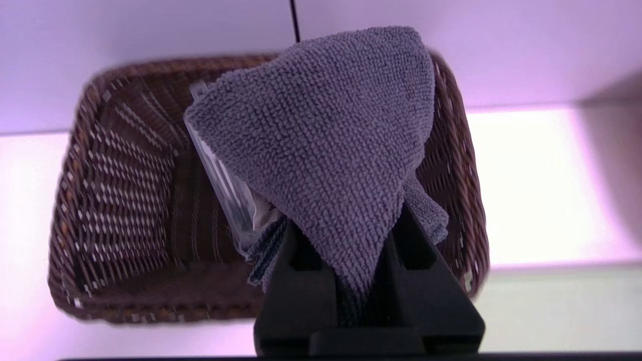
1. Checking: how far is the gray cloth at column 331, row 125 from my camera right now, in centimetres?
8.6 centimetres
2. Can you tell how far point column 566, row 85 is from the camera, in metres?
0.339 metres
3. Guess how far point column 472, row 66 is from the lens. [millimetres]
316 millimetres
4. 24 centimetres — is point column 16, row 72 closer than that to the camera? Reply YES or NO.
NO
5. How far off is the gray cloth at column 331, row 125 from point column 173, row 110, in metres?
0.281 metres
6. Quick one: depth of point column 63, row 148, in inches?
14.9 inches
